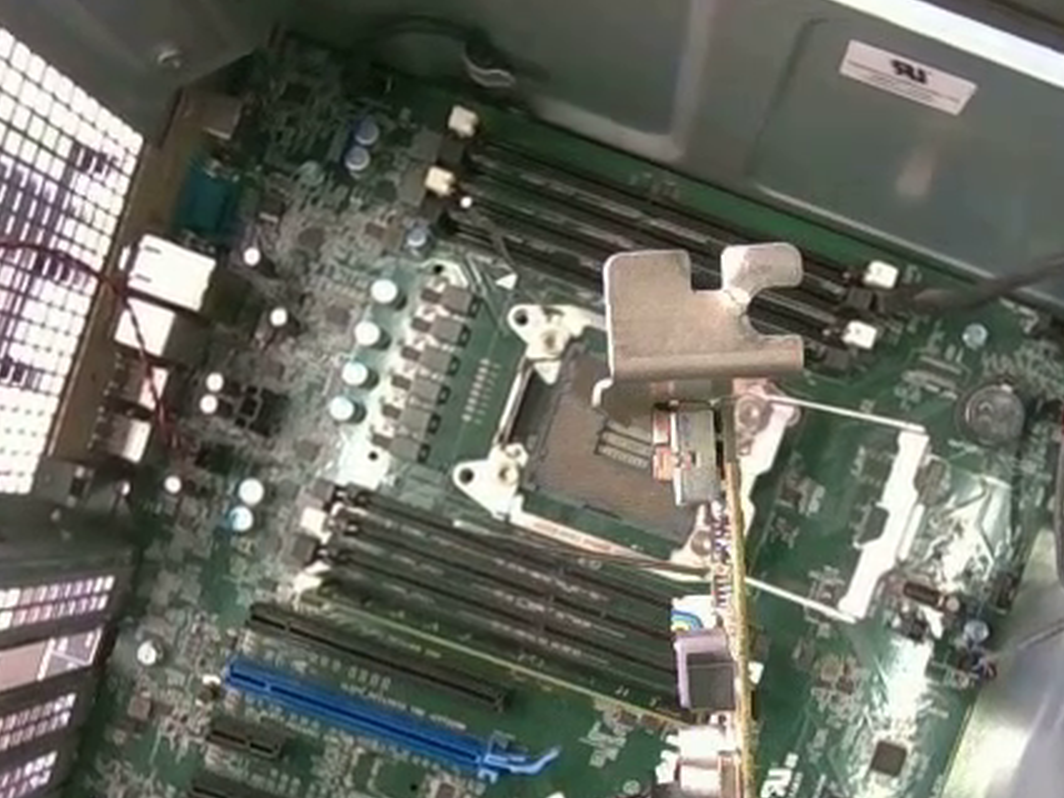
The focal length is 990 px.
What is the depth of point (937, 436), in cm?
33.5
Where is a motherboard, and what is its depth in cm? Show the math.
Position in the image: (391, 679)
Edges: (138, 475), (951, 749)
Size in the image = √((951 - 138)² + (749 - 475)²) = 858 px
Real size ≈ 28.9 cm
Depth = focal length · real size / size in the image = 990 · 28.9 / 858 = 33.3 cm
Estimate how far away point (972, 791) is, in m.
0.359
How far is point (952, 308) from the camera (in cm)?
30.7
